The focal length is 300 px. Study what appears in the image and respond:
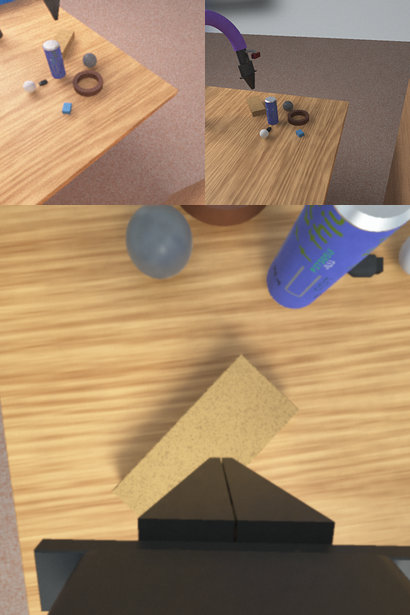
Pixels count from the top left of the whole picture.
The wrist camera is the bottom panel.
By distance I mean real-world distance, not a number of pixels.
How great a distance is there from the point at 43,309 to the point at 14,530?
110.3cm

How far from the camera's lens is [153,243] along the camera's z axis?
9.01 inches

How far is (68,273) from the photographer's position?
27.7 cm

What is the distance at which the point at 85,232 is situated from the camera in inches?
10.94

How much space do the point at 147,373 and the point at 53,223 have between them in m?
0.164

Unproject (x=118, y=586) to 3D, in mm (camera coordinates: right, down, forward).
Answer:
(-20, 41, 69)

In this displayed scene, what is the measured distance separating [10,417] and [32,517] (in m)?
0.096

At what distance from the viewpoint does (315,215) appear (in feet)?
0.574

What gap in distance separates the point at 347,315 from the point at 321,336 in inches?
1.28

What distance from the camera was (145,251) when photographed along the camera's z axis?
23.3cm

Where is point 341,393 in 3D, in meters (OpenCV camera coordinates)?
(0.132, -0.016, 0.292)

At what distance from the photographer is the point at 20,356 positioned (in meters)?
0.276

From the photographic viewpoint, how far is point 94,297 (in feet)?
0.915

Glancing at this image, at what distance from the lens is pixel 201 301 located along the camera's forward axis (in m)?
0.284
